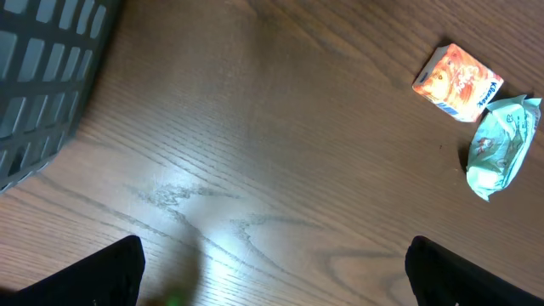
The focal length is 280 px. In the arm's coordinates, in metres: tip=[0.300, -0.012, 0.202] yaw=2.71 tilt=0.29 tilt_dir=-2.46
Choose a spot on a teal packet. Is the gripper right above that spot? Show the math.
Teal packet: pixel (505, 133)
Spot straight below the gripper: (247, 147)
Offset right in the picture ≈ 0.286 m
Offset up in the picture ≈ 0.018 m
Picture right, in the arm's axes = (cos(yaw), sin(yaw)) = (cos(2.71), sin(2.71)) = (-0.908, 0.418)
Picture up, in the arm's axes = (-sin(yaw), cos(yaw)) = (-0.418, -0.908)
Move = offset right · picture right + offset up · picture up = 0.286 · (-0.908, 0.418) + 0.018 · (-0.418, -0.908) = (-0.267, 0.103) m
New position = tip + move = (0.300, -0.012) + (-0.267, 0.103) = (0.033, 0.091) m
Length of the move = √((-0.267)² + 0.103²) = 0.286 m
Lined up (within 0.02 m)? 0.286 ≥ 0.02, so no
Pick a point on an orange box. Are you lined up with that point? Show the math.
Orange box: pixel (457, 83)
Spot straight below the gripper: (247, 147)
Offset right in the picture ≈ 0.212 m
Offset up in the picture ≈ 0.070 m
Picture right, in the arm's axes = (cos(yaw), sin(yaw)) = (cos(2.71), sin(2.71)) = (-0.908, 0.418)
Picture up, in the arm's axes = (-sin(yaw), cos(yaw)) = (-0.418, -0.908)
Move = offset right · picture right + offset up · picture up = 0.212 · (-0.908, 0.418) + 0.070 · (-0.418, -0.908) = (-0.222, 0.025) m
New position = tip + move = (0.300, -0.012) + (-0.222, 0.025) = (0.078, 0.013) m
Length of the move = √((-0.222)² + 0.025²) = 0.223 m
Lined up (within 0.02 m)? 0.223 ≥ 0.02, so no
